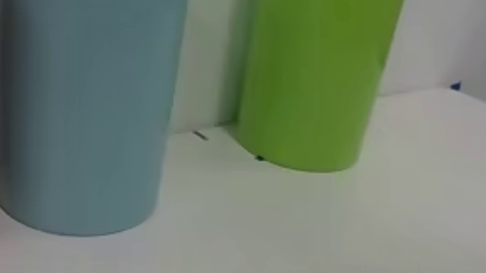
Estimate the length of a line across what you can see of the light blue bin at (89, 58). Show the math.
True span ~ 14.2 cm
Edges: (0, 87), (174, 87)
Span in pixels = 174 - 0 = 174 px
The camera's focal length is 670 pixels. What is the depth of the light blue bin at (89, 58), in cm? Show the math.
Depth = focal length * true span / span in pixels = 670 * 14.2 / 174 = 54.7 cm
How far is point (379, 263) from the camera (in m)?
0.586
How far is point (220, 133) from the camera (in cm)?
81.3
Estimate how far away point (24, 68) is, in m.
0.517
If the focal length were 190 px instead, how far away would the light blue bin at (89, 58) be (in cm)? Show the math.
Depth = focal length * true span / span in pixels = 190 * 14.2 / 174 = 15.5 cm
